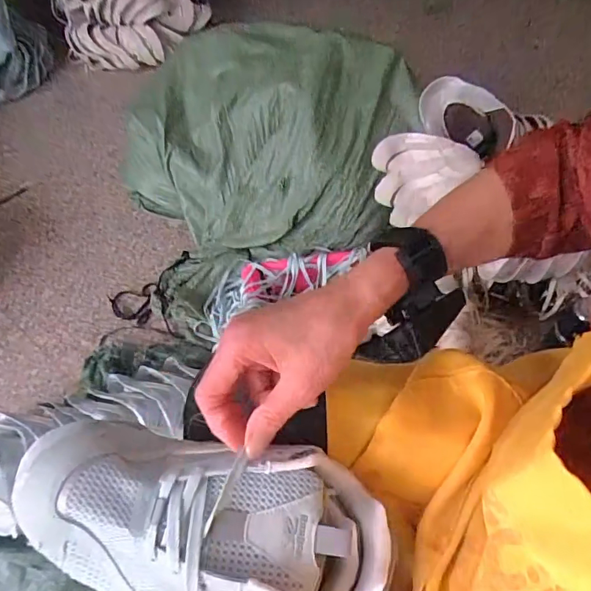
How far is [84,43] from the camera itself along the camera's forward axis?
167.6cm

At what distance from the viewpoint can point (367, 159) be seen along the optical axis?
0.84 m

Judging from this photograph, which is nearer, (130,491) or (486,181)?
(130,491)

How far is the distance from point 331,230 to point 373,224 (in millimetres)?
85

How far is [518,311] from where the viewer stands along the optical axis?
2.855ft

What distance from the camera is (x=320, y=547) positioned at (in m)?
0.28

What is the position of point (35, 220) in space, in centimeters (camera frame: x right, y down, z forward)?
(-65.5, -18.8, 114.6)

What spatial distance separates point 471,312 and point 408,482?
59.2cm

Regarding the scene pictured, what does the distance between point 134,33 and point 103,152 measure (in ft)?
1.73

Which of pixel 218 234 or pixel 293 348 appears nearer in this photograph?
pixel 293 348

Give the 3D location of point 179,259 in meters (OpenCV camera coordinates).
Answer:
(-0.266, -0.083, 1.042)

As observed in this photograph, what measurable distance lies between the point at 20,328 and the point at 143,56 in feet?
3.57

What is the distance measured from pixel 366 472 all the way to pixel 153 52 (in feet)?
5.34

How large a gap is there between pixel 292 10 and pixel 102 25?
108.9cm

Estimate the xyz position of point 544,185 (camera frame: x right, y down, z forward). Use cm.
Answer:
(18.1, -8.0, 33.1)

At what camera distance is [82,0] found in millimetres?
1550

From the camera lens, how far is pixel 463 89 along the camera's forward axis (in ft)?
2.50

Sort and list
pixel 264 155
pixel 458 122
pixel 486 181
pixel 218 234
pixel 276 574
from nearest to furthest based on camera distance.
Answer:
pixel 276 574 → pixel 486 181 → pixel 458 122 → pixel 264 155 → pixel 218 234

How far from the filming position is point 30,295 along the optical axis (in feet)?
3.34

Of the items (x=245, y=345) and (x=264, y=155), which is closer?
(x=245, y=345)

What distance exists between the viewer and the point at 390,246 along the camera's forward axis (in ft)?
1.05

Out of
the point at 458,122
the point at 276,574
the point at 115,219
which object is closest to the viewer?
the point at 276,574

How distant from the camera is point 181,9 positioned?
4.407 feet
